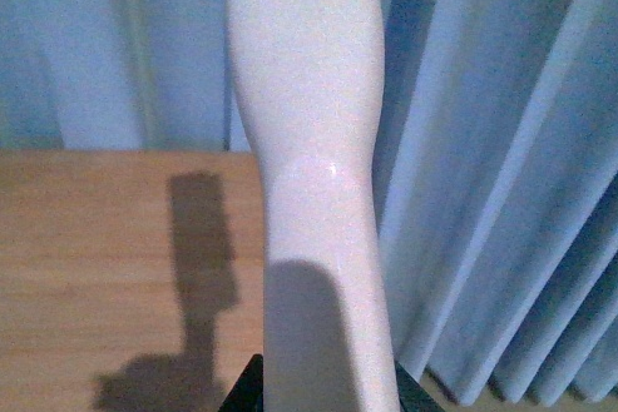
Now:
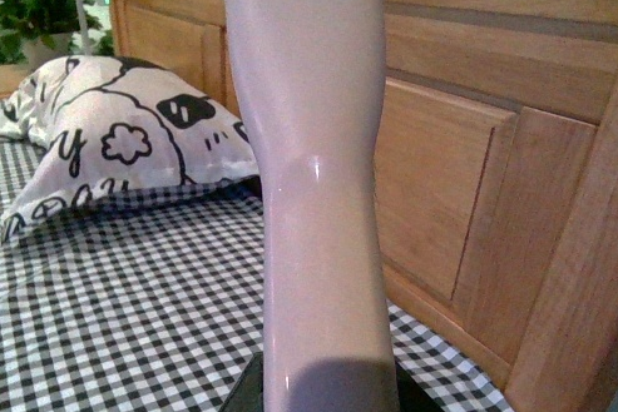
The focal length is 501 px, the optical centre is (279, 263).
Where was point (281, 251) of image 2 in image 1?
moved
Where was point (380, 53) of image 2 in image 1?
moved
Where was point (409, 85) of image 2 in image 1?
out of view
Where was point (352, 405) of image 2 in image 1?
moved
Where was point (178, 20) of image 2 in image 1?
out of view
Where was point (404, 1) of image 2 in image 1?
out of view
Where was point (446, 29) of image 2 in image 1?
out of view
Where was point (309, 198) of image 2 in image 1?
moved
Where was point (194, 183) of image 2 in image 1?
hidden
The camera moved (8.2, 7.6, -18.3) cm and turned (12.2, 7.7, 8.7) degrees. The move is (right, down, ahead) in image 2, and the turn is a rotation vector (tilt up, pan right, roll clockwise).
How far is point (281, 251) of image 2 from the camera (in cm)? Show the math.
In image 1: it moved, so can't triangulate
Estimated depth ≈ 9.3 cm
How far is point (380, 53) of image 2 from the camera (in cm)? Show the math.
In image 1: it moved, so can't triangulate
Estimated depth ≈ 11.2 cm
